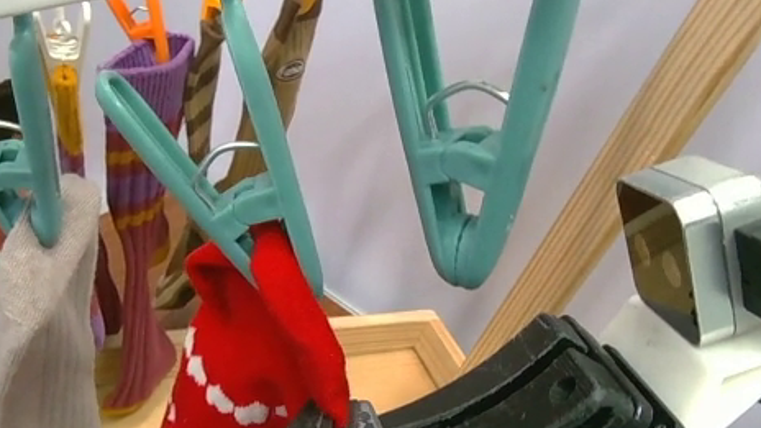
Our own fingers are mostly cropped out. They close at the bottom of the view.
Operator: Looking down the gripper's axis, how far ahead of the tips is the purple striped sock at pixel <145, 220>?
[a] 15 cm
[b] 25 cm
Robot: b
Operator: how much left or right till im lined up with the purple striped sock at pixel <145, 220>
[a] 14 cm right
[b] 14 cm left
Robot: b
